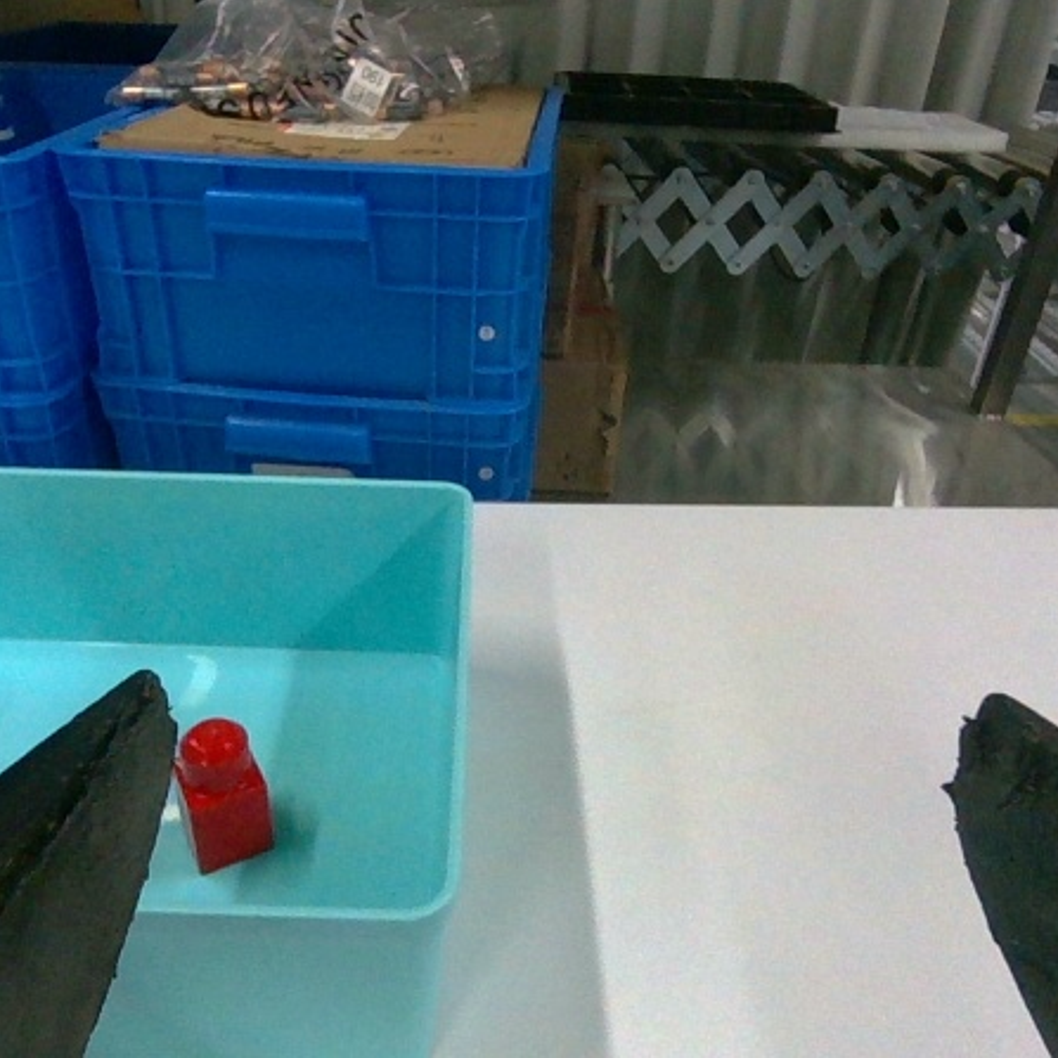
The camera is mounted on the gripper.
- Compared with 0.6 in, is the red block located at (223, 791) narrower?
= No
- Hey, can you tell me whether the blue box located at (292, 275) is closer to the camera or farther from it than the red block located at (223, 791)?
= farther
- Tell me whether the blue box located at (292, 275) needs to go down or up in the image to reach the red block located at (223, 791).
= down
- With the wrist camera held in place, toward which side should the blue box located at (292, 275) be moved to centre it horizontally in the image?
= right
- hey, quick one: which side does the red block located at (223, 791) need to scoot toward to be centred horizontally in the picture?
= right
